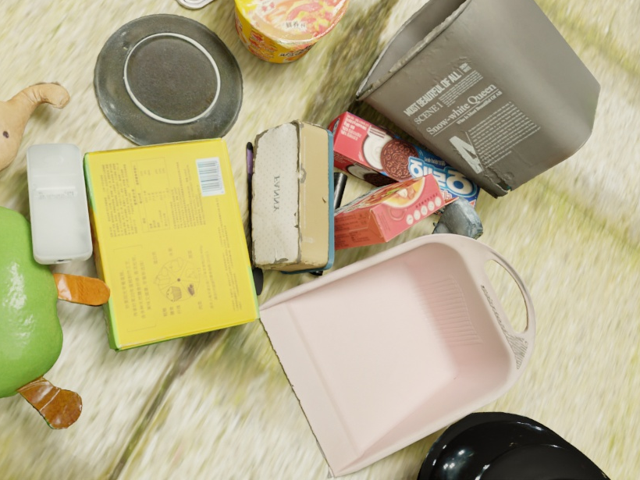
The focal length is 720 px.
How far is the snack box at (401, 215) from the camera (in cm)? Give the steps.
Edge pixels: (334, 248), (446, 192)
Physical size ≈ 14.8 cm
Apparent size = √((446 - 334)² + (248 - 192)²) = 125 px
Depth = focal length × physical size / apparent size = 720 × 14.8 / 125 = 85.2 cm
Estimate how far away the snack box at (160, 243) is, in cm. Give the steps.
Edge pixels: (153, 145), (187, 336)
Physical size ≈ 21.3 cm
Apparent size = √((187 - 153)² + (336 - 145)²) = 194 px
Depth = focal length × physical size / apparent size = 720 × 21.3 / 194 = 79.1 cm
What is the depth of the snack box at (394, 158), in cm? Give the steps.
Edge pixels: (328, 130), (475, 203)
Physical size ≈ 20.8 cm
Apparent size = √((475 - 328)² + (203 - 130)²) = 164 px
Depth = focal length × physical size / apparent size = 720 × 20.8 / 164 = 91.3 cm
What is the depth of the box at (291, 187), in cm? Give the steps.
Edge pixels: (294, 120), (293, 272)
Physical size ≈ 17.6 cm
Apparent size = √((294 - 293)² + (272 - 120)²) = 152 px
Depth = focal length × physical size / apparent size = 720 × 17.6 / 152 = 83.4 cm
